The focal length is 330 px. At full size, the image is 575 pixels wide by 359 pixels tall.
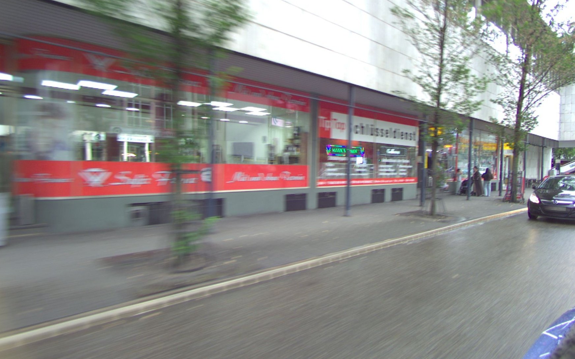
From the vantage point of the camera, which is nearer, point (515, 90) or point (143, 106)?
point (143, 106)

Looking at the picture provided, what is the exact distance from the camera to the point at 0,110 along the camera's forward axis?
28.4 ft

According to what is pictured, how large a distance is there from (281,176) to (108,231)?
484 cm

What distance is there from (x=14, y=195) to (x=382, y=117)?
1158cm

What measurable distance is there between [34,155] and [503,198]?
1865 cm

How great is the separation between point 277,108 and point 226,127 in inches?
121

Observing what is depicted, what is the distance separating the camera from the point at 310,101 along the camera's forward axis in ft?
34.4

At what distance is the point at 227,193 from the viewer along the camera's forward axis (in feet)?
28.6

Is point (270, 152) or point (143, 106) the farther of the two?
point (270, 152)

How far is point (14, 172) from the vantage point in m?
6.63

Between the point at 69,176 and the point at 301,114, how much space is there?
6.76 meters

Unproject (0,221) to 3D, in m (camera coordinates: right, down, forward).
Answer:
(-4.54, 0.63, 5.24)

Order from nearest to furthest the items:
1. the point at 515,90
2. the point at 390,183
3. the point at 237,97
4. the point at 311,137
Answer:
the point at 237,97, the point at 311,137, the point at 390,183, the point at 515,90

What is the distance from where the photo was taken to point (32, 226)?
20.2ft

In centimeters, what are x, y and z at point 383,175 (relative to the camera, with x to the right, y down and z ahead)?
(425, -19, 1431)

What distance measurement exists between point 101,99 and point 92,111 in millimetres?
891

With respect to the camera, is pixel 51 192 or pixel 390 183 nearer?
pixel 51 192

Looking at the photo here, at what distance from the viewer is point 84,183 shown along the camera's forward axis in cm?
664

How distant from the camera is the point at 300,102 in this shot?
401 inches

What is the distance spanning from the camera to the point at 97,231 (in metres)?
6.56

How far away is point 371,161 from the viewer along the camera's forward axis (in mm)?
13521

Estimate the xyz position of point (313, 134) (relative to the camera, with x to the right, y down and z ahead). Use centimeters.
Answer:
(85, -143, 1062)

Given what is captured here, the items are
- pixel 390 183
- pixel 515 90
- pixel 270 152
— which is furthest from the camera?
pixel 515 90
